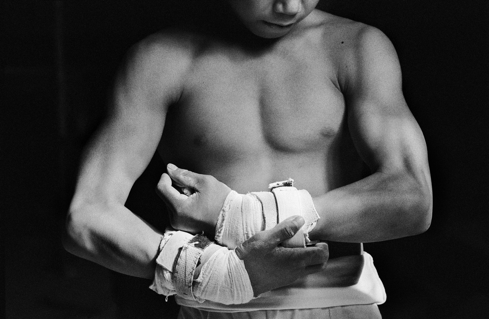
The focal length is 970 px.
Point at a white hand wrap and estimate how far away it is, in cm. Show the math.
Location: (211, 275)
Opposite edges: (158, 256), (252, 290)
Size in the image = √((252 - 158)² + (290 - 256)²) = 100 px
Physical size ≈ 14.0 cm
Distance = focal length · physical size / size in the image = 970 · 14.0 / 100 = 135.8 cm
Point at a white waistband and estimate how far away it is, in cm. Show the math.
Location: (310, 293)
Opposite edges: (178, 303), (381, 282)
Size in the image = √((381 - 178)² + (303 - 282)²) = 204 px
Physical size ≈ 30.6 cm
Distance = focal length · physical size / size in the image = 970 · 30.6 / 204 = 145.5 cm
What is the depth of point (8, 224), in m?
1.536
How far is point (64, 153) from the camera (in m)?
1.506
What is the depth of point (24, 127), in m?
1.513
